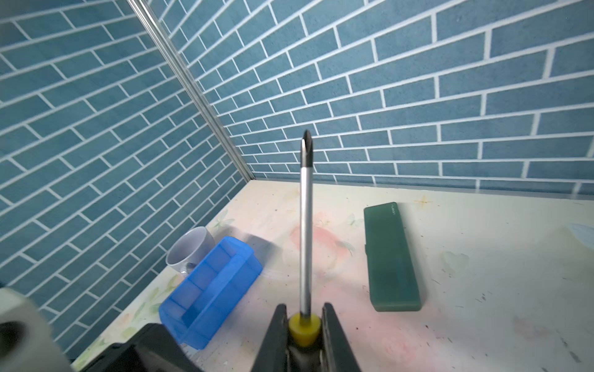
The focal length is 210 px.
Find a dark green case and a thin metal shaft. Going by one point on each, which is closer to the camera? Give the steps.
Dark green case: at (393, 281), depth: about 32.6 cm
Thin metal shaft: at (306, 262), depth: about 9.0 cm
Compare the depths: 9.0 < 32.6
Closer: thin metal shaft
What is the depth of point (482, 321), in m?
0.27
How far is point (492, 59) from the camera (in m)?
0.30
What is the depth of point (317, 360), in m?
0.08
